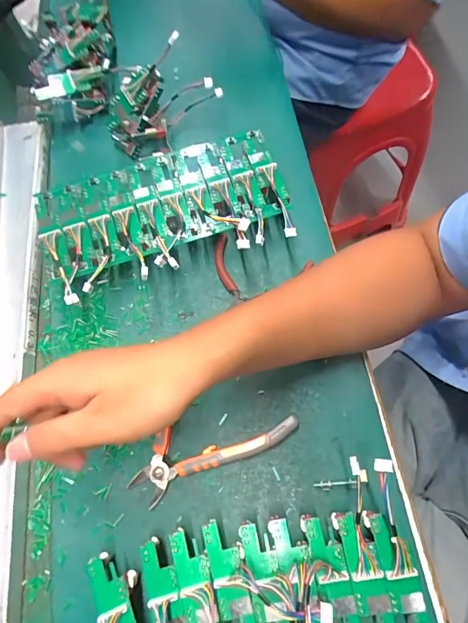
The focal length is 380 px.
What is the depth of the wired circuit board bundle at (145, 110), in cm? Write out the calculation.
Opposite edges: (118, 148), (210, 76)
Real size ≈ 13.6 cm
Size in the image = √((210 − 118)² + (148 − 76)²) = 117 px
Depth = focal length × real size ÷ size in the image = 380 × 13.6 ÷ 117 = 44.2 cm
